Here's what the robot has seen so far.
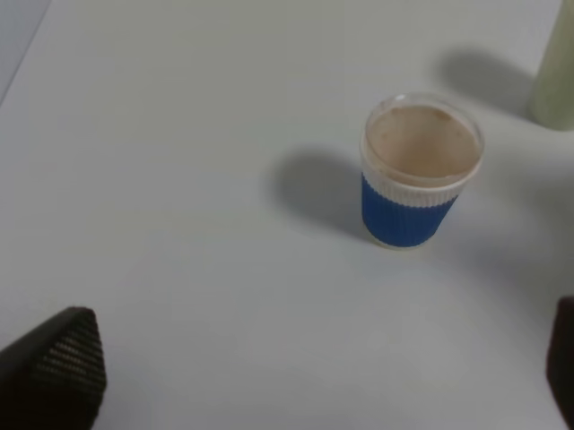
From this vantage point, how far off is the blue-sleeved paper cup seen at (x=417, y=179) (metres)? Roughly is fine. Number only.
0.33
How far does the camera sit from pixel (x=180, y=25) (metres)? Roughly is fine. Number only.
0.58
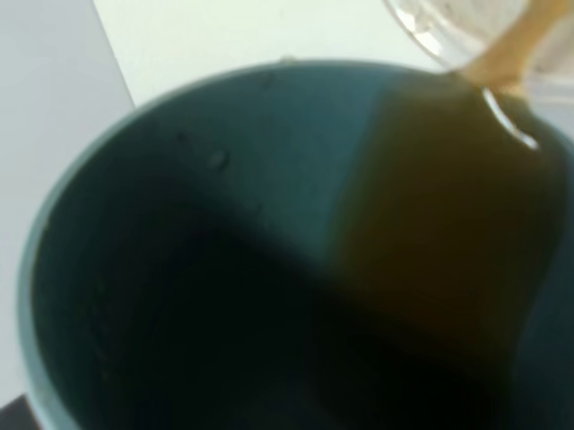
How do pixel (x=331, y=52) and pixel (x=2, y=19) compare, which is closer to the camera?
pixel (x=331, y=52)
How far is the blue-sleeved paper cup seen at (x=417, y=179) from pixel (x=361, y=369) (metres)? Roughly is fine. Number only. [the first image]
0.12
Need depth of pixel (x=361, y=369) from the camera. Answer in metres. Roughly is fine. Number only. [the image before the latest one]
0.35
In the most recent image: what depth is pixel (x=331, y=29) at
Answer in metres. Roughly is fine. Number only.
0.22
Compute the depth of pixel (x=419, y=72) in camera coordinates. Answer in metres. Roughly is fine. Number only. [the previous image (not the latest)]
0.53
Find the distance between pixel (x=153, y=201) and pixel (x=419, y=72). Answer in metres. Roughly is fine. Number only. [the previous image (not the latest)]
0.28
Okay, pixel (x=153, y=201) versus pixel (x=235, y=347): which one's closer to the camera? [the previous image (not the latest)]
pixel (x=235, y=347)
